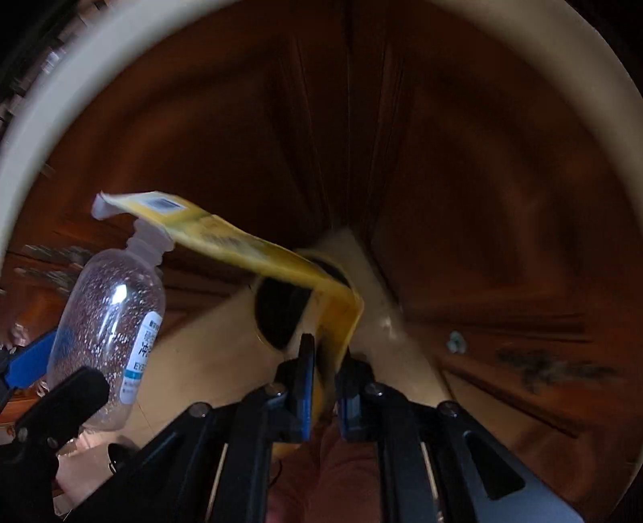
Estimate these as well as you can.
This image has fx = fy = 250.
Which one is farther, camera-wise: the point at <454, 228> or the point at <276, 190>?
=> Farther: the point at <276, 190>
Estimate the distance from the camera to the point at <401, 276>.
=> Looks like 493 mm.
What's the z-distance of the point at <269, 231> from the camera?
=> Roughly 482 mm from the viewpoint.
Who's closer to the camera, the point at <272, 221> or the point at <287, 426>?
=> It looks like the point at <287, 426> is nearer.
